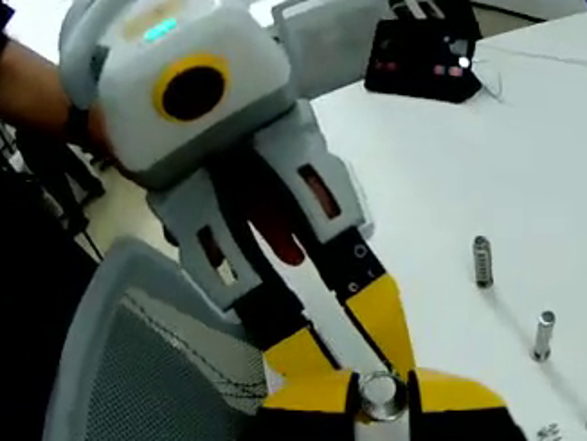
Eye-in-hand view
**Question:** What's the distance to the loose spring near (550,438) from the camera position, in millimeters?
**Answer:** 189 millimeters.

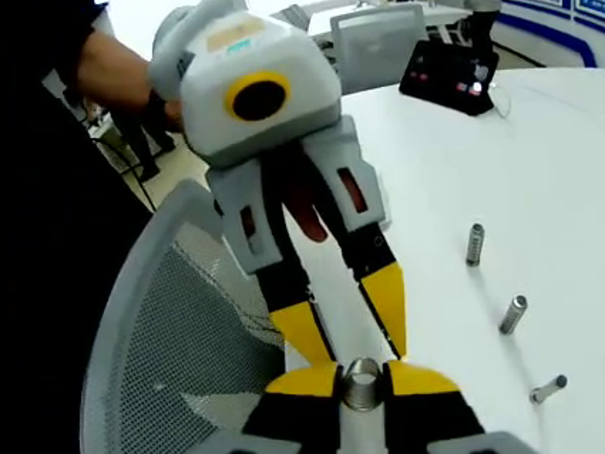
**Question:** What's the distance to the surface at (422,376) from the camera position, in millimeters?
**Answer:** 85 millimeters.

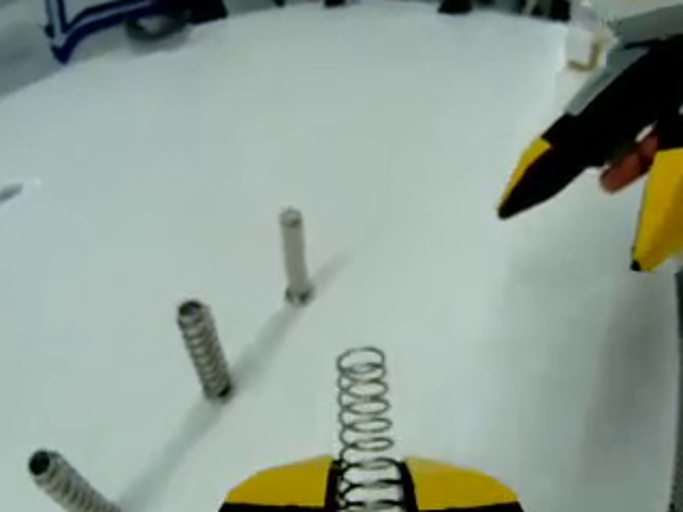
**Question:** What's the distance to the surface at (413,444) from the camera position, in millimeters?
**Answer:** 192 millimeters.

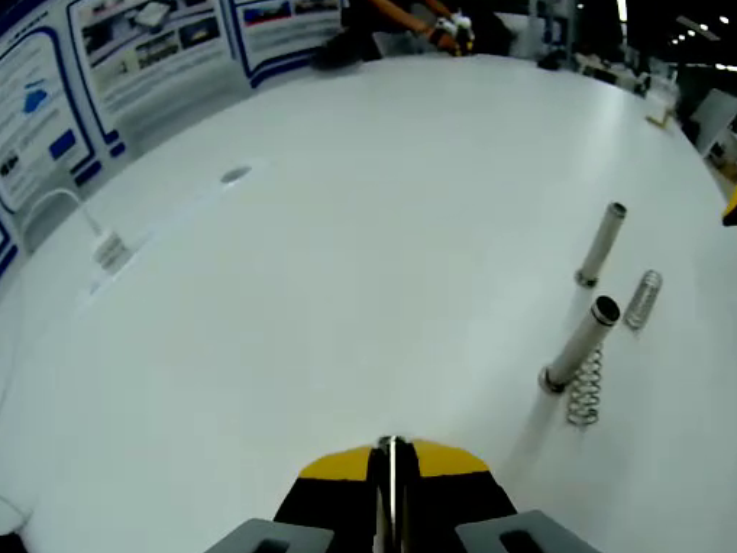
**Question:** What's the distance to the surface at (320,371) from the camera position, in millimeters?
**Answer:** 147 millimeters.

